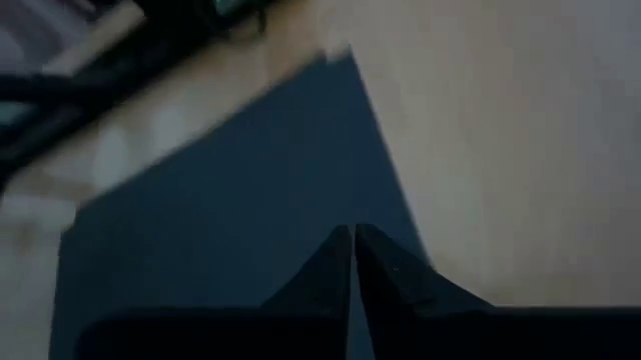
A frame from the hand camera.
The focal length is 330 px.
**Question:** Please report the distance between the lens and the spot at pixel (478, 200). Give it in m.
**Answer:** 0.150 m.

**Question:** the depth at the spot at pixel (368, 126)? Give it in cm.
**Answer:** 19.3 cm.

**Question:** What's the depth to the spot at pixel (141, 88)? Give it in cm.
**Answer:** 33.0 cm.

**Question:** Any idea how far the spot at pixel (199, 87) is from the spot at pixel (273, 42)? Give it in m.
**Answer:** 0.079 m.

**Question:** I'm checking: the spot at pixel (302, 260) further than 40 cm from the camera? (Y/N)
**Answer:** N.

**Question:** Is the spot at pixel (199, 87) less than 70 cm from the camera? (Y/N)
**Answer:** Y.

